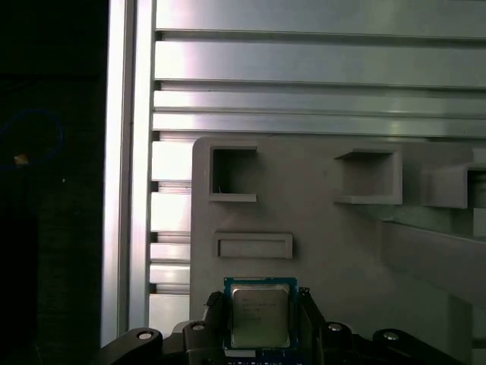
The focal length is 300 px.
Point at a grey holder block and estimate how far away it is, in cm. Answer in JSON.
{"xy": [370, 170], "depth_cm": 22.4}
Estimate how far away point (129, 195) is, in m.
0.24
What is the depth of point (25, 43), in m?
1.09
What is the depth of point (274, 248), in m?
0.22
